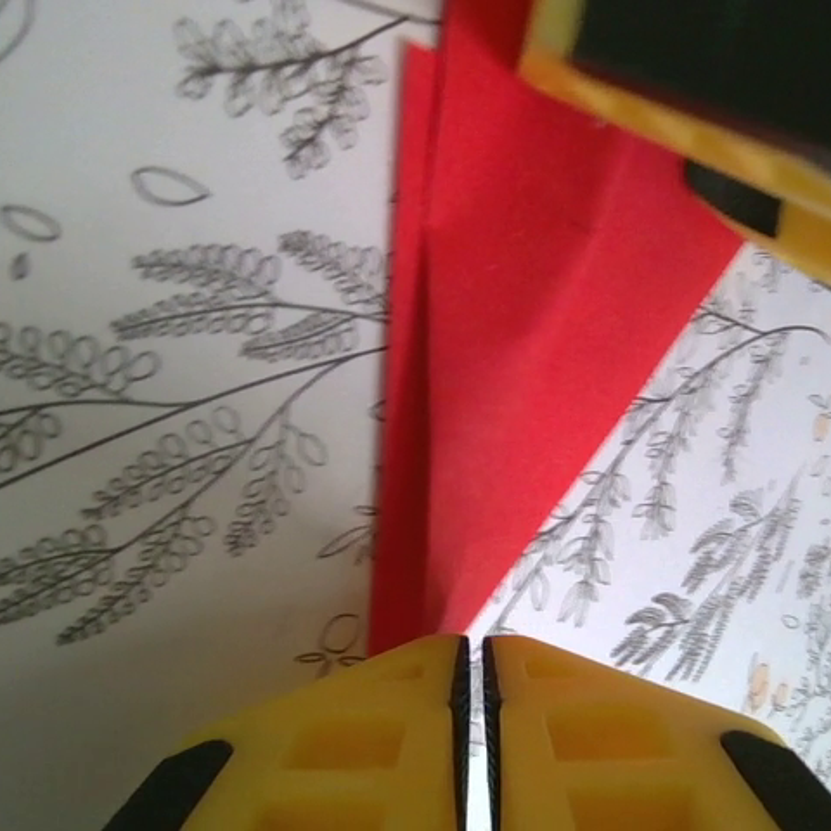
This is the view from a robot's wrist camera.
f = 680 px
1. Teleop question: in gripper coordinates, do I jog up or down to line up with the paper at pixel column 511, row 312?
up
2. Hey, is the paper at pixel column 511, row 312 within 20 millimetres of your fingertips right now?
nope
